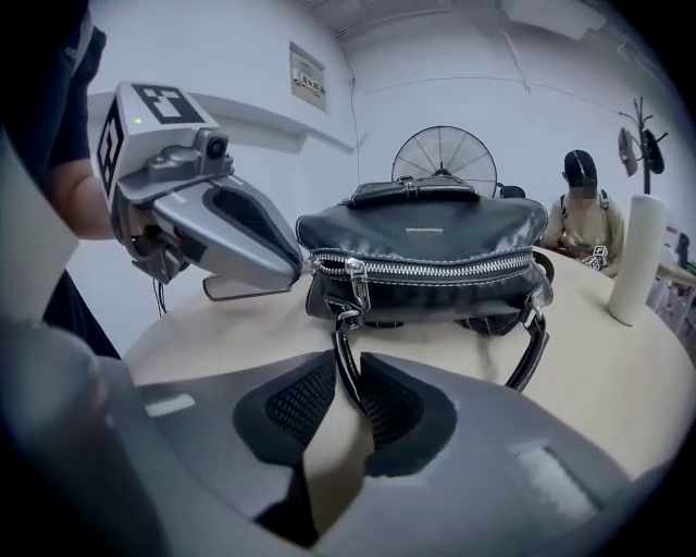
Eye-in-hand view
Q: Measure the straight-line distance from the point at column 328, row 347 to the point at column 415, row 296.
(a) 9.7 centimeters (b) 37.7 centimeters (c) 74.4 centimeters (d) 19.1 centimeters
A: a
Q: Estimate how far the point at column 393, row 312 lies from the point at column 210, row 173 in the physical scene.
(a) 39.0 centimeters (b) 18.1 centimeters
A: b
Q: Please estimate how far the point at column 339, row 156 lies from the point at column 333, row 205.
(a) 81.4 centimeters (b) 47.3 centimeters
A: b
Q: Is the point at column 393, row 312 less than 21 centimeters from the camera?
(a) Yes (b) No
A: a
